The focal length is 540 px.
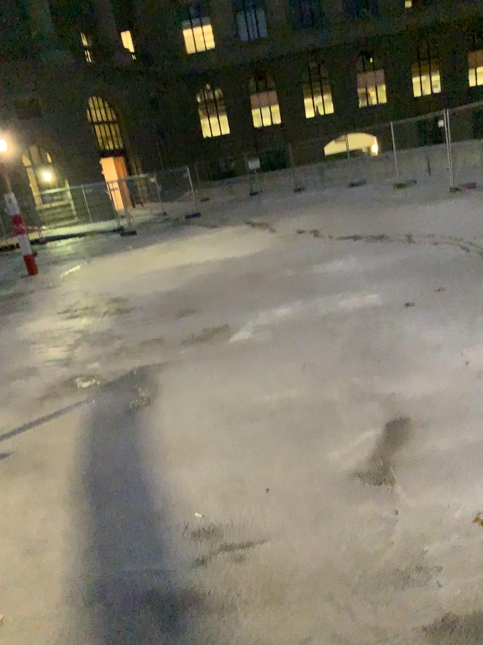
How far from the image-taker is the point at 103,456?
3.45 m

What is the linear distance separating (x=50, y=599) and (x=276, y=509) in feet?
3.62

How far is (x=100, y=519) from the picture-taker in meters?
2.83

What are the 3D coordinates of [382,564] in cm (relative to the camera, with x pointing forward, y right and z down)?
(222, 59, 103)

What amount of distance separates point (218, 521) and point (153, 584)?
1.42 feet

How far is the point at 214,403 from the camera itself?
398 cm

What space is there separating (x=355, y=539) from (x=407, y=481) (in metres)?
0.47

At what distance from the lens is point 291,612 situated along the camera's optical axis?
210 cm

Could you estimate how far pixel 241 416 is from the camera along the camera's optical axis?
3.71 meters

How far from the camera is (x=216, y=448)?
332 cm

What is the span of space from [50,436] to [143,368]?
4.12 feet

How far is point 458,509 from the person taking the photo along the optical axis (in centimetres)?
242

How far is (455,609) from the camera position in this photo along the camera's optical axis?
6.47ft

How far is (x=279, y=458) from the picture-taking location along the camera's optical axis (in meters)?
3.10

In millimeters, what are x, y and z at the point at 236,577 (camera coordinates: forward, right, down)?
(2303, -16, 1122)

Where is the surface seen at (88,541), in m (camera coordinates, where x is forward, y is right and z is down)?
(2.68, -0.76, 1.13)
